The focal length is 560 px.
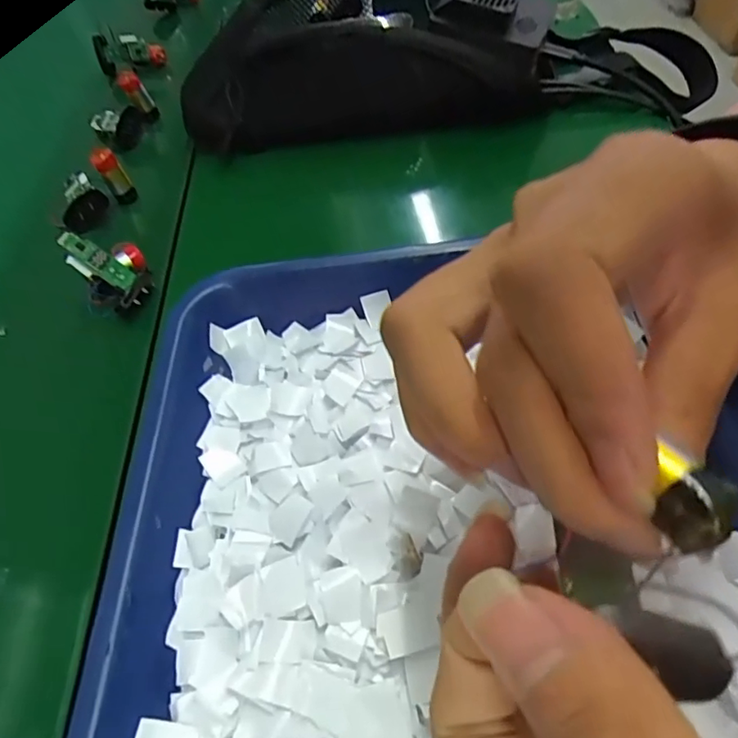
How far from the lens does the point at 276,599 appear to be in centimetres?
21.6

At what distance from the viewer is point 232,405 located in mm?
272

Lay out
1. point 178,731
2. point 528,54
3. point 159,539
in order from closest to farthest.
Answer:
point 178,731
point 159,539
point 528,54

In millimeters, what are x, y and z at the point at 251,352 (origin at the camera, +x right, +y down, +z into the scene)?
(-61, -9, 294)

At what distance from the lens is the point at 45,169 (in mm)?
508

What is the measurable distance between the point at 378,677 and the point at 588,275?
0.528 ft

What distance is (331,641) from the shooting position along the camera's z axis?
203 mm

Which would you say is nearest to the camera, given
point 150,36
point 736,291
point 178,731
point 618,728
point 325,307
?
point 618,728

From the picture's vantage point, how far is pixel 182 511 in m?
0.23

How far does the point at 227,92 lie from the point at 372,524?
0.34m

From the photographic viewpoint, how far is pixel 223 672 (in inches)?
8.06

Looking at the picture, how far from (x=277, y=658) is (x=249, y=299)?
0.17 meters

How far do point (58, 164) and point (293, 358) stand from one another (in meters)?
0.38

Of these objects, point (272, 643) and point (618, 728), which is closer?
point (618, 728)

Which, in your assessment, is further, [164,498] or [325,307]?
[325,307]

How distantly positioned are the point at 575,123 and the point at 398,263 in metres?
0.22

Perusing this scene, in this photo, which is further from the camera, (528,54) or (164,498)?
(528,54)

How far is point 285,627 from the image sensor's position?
211mm

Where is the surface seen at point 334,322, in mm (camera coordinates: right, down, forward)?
(-18, -24, 298)

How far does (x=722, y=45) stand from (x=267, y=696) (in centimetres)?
237.1

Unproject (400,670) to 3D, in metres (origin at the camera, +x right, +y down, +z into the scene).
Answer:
(0.011, 0.103, 0.193)

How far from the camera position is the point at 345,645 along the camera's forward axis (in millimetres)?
202

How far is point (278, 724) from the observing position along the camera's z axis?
0.19 meters
